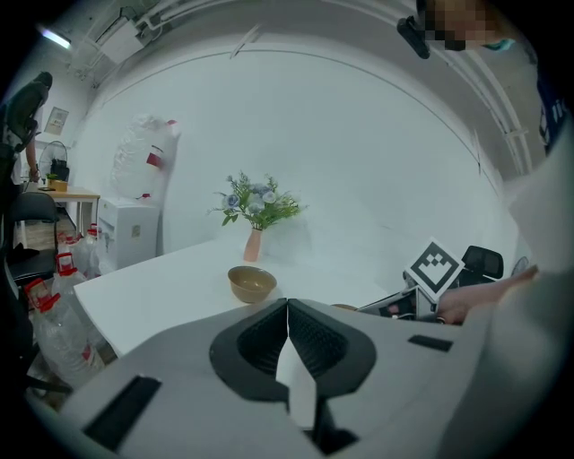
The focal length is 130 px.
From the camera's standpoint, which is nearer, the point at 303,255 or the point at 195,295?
the point at 195,295

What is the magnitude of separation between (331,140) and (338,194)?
290mm

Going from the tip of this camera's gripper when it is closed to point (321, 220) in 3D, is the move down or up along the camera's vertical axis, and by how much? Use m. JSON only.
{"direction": "up", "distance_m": 0.106}

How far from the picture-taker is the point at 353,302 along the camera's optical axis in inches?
15.47

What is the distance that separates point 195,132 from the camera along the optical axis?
61.8cm

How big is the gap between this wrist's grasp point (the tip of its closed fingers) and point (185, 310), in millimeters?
229

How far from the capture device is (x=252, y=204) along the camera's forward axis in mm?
409

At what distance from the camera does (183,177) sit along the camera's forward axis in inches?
25.30

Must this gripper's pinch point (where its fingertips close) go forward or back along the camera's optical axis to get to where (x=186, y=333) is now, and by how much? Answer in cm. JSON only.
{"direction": "back", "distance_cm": 6.3}

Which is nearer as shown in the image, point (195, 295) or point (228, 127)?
point (195, 295)

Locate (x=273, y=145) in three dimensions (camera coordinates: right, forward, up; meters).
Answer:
(-0.061, 0.615, 0.431)

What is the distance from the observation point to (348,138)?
1.965 feet

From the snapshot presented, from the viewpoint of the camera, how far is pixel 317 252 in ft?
2.15

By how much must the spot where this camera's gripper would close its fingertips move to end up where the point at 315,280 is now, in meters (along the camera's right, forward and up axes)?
(0.108, 0.403, -0.143)

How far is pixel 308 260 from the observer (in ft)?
2.17

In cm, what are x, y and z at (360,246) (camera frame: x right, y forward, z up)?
(38.2, 64.5, -8.3)

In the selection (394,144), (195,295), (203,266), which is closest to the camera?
(195,295)

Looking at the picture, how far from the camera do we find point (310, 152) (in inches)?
24.14

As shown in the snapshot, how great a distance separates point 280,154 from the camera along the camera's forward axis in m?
0.62

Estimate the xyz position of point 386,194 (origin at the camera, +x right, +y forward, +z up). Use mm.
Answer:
(537, 618, 193)

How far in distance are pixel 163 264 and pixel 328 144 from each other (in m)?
0.83

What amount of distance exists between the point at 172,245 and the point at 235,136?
726 mm

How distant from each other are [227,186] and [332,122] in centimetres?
65.6

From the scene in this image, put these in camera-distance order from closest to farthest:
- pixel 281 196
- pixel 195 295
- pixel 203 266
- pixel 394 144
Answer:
pixel 195 295, pixel 203 266, pixel 281 196, pixel 394 144

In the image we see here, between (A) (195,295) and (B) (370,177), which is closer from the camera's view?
(A) (195,295)

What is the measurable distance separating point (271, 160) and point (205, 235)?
520mm

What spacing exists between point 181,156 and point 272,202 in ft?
2.35
